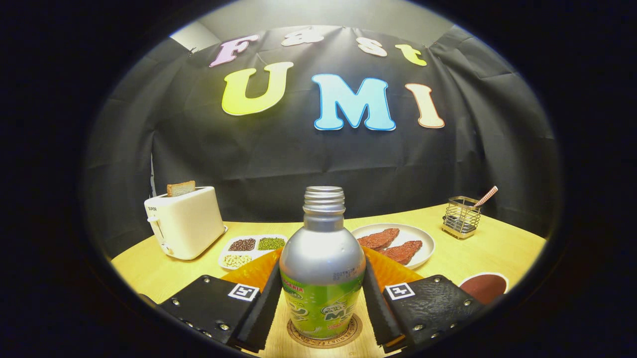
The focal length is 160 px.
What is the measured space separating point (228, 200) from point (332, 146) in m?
0.436

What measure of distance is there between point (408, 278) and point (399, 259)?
6.91 inches

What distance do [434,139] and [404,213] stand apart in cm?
42.6

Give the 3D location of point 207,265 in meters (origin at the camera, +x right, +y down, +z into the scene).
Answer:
(-0.231, 0.184, 0.224)

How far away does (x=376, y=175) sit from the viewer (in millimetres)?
569

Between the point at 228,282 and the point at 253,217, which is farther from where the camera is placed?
the point at 253,217

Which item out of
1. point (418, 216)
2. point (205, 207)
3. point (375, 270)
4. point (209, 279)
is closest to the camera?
point (209, 279)

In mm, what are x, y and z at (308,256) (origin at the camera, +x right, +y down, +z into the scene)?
(-9, 50, 91)

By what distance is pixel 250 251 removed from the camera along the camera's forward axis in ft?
0.966

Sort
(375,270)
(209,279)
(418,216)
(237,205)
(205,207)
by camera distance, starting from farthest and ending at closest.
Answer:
(237,205) > (418,216) > (205,207) > (375,270) > (209,279)

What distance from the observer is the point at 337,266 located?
87 mm

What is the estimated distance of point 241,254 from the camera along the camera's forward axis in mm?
276

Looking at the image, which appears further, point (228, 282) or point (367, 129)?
point (367, 129)

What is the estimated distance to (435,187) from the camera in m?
0.611

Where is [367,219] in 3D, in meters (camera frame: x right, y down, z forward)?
(0.142, 0.123, 0.496)

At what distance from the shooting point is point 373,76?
54.0cm

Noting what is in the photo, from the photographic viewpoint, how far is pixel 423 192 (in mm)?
603

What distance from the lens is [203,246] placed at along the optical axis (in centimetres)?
27.3

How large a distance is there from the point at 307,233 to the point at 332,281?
40 millimetres

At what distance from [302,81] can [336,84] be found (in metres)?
0.132

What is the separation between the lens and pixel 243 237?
35.9 cm

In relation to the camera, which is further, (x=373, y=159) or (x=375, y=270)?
(x=373, y=159)

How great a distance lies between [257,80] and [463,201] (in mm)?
849
